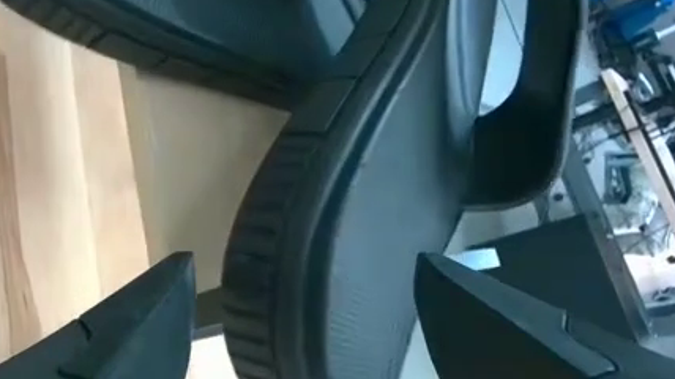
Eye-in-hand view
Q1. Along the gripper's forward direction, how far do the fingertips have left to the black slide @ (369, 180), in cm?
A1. 3.8

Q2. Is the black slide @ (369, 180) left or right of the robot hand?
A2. right

